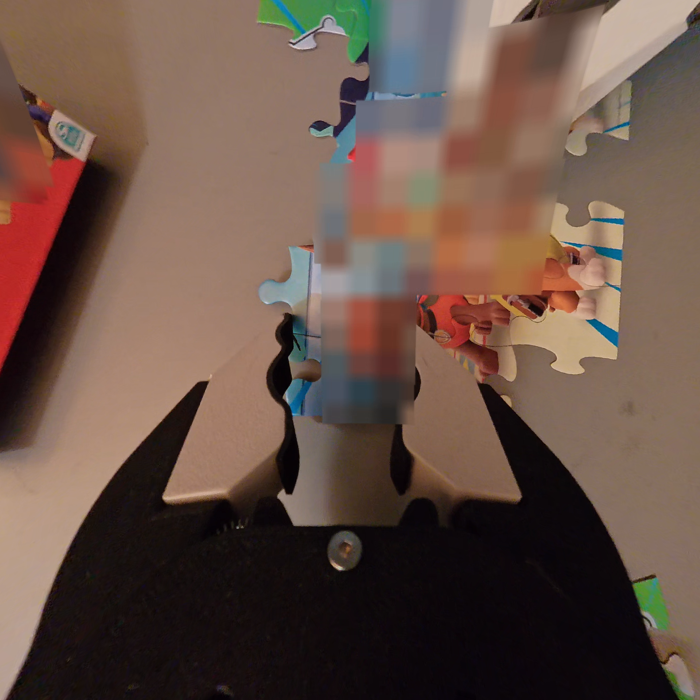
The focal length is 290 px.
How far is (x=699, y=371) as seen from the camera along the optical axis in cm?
16.3

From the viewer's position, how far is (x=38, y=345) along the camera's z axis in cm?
16.0

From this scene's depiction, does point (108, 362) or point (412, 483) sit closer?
point (412, 483)

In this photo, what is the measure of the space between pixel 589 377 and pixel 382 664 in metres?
0.180

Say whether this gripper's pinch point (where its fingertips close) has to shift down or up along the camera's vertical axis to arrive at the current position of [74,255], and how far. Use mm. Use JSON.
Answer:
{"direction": "up", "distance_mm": 39}

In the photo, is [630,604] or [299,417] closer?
[630,604]

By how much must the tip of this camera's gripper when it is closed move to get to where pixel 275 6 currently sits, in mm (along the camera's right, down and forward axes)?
(-47, -199, 30)

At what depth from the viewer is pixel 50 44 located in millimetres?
177

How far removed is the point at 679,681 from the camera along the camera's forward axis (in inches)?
5.78

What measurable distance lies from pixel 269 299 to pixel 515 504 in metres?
0.133

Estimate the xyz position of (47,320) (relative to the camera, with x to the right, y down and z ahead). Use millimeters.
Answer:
(-166, -16, 161)

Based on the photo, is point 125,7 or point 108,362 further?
point 125,7

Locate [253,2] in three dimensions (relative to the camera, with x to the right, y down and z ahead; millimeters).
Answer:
(-60, -216, 183)

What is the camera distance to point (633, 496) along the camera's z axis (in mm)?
156

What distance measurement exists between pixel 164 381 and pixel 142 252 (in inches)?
2.93

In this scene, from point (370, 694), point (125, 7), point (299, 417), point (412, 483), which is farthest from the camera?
point (125, 7)

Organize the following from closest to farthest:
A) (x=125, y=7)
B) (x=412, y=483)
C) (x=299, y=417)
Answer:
1. (x=412, y=483)
2. (x=299, y=417)
3. (x=125, y=7)

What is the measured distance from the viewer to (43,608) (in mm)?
146

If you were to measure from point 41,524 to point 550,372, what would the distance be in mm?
281

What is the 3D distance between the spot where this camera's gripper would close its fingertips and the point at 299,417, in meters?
0.058

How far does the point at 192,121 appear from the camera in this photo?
174mm

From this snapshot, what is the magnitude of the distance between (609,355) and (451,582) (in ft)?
0.582

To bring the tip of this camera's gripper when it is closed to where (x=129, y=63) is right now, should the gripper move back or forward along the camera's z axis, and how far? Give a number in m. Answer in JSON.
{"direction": "forward", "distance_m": 0.025}

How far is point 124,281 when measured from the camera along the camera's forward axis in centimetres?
16.4

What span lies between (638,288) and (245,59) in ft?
0.883

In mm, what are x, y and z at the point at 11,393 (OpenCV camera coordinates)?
(-181, 23, 157)

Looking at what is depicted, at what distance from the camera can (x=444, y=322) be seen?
165 millimetres
